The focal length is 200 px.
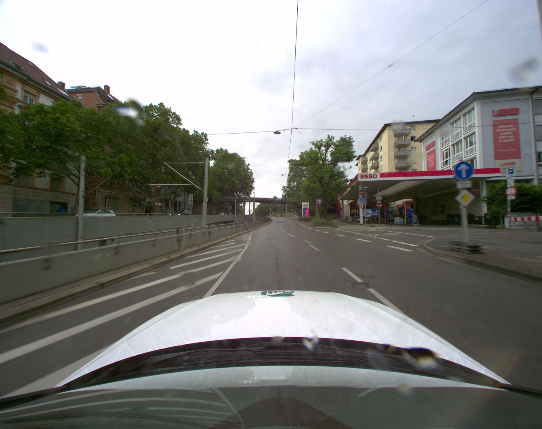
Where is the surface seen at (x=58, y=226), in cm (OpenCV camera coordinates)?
(-1227, 77, 1151)

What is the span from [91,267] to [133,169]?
30.9 metres

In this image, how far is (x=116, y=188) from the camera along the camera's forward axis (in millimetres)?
36175

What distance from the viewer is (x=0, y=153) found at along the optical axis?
62.5 ft

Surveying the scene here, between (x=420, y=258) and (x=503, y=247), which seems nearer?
(x=420, y=258)

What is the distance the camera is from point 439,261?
235 inches

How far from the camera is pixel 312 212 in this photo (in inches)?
2103

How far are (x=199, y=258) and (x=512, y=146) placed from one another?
1472 inches

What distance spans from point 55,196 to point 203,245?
31.1 m

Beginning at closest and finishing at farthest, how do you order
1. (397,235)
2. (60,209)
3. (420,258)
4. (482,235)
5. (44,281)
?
(44,281) → (420,258) → (482,235) → (397,235) → (60,209)

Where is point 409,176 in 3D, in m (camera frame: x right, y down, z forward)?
(15.98, -4.25, 24.03)

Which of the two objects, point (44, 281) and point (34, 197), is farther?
point (34, 197)

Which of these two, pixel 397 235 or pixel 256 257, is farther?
pixel 397 235

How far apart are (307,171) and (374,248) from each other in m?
17.9

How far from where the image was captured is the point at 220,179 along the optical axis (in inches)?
2700

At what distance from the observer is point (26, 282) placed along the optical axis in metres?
3.62

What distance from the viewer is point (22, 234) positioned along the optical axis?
9920 mm

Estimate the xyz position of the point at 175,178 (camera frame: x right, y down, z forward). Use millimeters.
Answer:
(-18600, -6527, 38178)

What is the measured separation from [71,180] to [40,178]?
340 inches

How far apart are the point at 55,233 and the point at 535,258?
1998 centimetres

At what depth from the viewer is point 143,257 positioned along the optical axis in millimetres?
6602

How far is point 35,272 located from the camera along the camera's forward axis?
12.3ft

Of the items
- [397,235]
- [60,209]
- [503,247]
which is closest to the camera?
[503,247]
